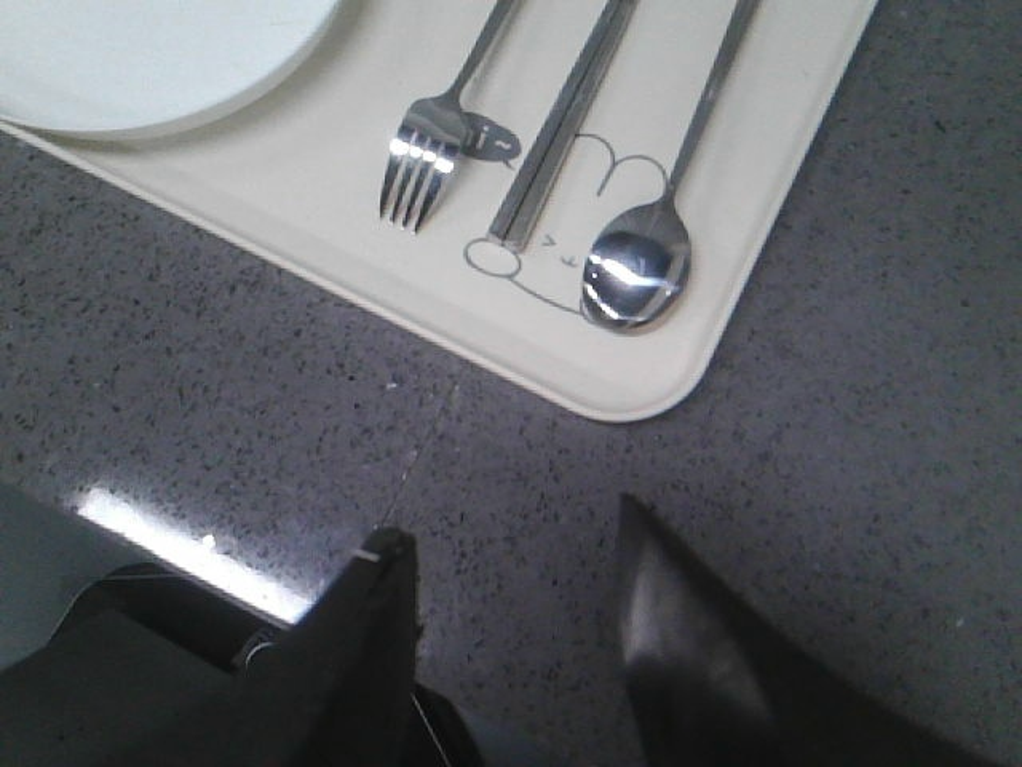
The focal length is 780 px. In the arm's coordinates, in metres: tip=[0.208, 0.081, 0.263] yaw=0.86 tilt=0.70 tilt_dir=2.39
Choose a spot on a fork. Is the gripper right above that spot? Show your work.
Fork: pixel (435, 131)
Spot straight below the gripper: (512, 614)
Error right in the picture: about -0.026 m
Error up in the picture: about 0.176 m
Picture right, in the arm's axes = (cos(yaw), sin(yaw)) = (cos(0.86), sin(0.86)) = (0.652, 0.758)
Picture up, in the arm's axes = (-sin(yaw), cos(yaw)) = (-0.758, 0.652)
Move = error right * picture right + error up * picture up = -0.026 * (0.652, 0.758) + 0.176 * (-0.758, 0.652) = (-0.150, 0.095) m
Goal = tip + move = (0.208, 0.081) + (-0.150, 0.095) = (0.058, 0.176) m
Distance to move = sqrt((-0.150)^2 + 0.095^2) = 0.178 m
Lined up (within 0.02 m)? 0.178 >= 0.02, so no
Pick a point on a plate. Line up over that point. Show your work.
Plate: pixel (90, 67)
Spot straight below the gripper: (512, 614)
Error right in the picture: about -0.158 m
Error up in the picture: about 0.205 m
Picture right, in the arm's axes = (cos(yaw), sin(yaw)) = (cos(0.86), sin(0.86)) = (0.652, 0.758)
Picture up, in the arm's axes = (-sin(yaw), cos(yaw)) = (-0.758, 0.652)
Move = error right * picture right + error up * picture up = -0.158 * (0.652, 0.758) + 0.205 * (-0.758, 0.652) = (-0.258, 0.014) m
Goal = tip + move = (0.208, 0.081) + (-0.258, 0.014) = (-0.050, 0.095) m
Distance to move = sqrt((-0.258)^2 + 0.014^2) = 0.258 m
Already lined up (within 0.02 m)? 0.258 >= 0.02, so no
